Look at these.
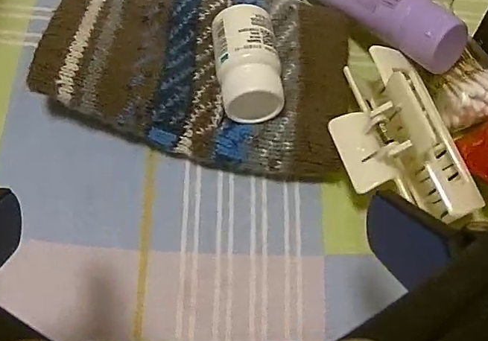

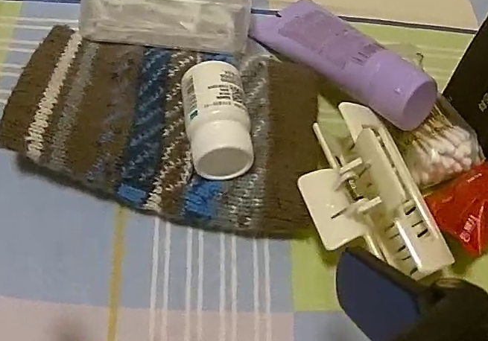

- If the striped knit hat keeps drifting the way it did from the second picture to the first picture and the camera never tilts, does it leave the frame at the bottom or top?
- top
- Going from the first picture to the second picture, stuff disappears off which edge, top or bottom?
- bottom
